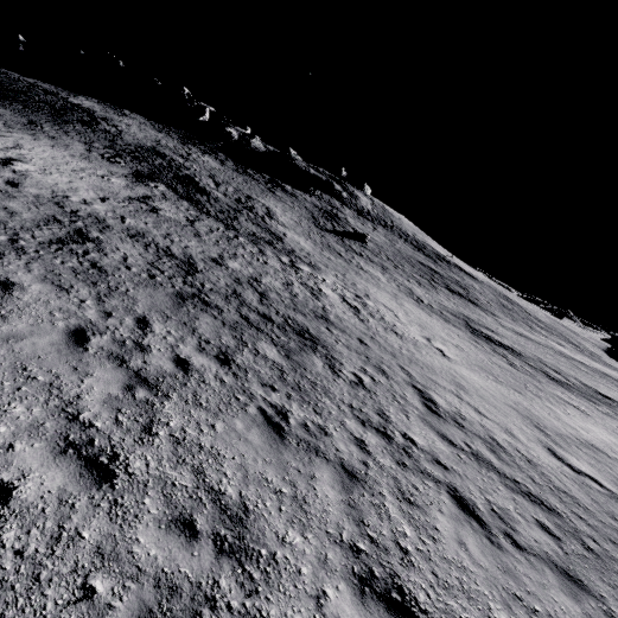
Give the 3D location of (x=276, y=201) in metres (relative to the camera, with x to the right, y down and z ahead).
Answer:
(-3.46, -12.12, 42.05)

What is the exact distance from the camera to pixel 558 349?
39962 millimetres

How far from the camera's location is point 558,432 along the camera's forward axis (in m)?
14.3

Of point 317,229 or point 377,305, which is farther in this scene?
point 317,229

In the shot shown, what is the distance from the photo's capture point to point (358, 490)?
6.55 m

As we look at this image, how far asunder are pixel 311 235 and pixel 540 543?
101 ft

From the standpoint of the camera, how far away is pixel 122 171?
26.8 m

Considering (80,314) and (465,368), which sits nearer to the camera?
(80,314)

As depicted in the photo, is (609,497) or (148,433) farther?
(609,497)

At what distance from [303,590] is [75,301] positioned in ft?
24.9

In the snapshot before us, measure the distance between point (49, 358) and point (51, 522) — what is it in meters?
3.26

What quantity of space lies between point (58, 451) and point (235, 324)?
6.53m

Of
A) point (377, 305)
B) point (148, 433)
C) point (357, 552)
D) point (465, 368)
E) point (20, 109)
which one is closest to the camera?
point (357, 552)

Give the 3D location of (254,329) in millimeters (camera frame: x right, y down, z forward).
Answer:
(-1608, 580, 11564)

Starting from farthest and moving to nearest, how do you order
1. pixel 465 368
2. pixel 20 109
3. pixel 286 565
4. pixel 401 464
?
pixel 20 109 > pixel 465 368 > pixel 401 464 > pixel 286 565

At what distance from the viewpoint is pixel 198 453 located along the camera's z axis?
590 centimetres

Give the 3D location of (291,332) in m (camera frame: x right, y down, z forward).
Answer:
(-0.55, 0.75, 12.54)

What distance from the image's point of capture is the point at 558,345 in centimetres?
4332

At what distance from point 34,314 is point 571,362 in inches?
1611

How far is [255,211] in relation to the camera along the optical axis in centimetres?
3399

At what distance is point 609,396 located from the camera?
27.1 metres

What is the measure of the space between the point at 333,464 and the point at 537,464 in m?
7.23

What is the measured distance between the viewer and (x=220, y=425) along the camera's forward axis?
22.1 ft
